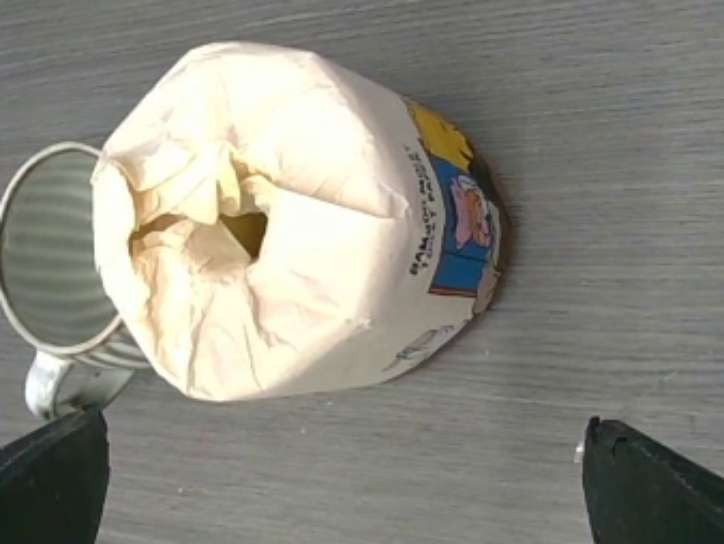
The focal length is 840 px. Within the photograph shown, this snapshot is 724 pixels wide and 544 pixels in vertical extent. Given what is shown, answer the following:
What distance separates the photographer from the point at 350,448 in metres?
0.36

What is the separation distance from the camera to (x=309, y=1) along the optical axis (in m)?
0.39

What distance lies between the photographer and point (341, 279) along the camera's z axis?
244mm

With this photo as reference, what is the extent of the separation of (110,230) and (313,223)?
7.3 centimetres

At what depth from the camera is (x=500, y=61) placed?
0.35 metres

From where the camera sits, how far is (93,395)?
1.247 ft

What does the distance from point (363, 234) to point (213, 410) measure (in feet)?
0.61

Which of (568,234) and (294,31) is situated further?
(294,31)

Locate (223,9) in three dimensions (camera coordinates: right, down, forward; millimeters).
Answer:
(-65, -123, 404)

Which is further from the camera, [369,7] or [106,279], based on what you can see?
[369,7]

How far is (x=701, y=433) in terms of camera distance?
307 millimetres

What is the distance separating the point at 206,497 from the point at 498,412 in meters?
0.15

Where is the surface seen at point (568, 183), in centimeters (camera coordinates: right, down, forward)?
(8.1, -3.4, 33.3)

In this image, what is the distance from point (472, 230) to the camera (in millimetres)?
292

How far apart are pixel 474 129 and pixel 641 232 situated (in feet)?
0.26

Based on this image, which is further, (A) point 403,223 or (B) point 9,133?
(B) point 9,133

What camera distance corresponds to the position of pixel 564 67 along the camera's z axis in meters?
0.34
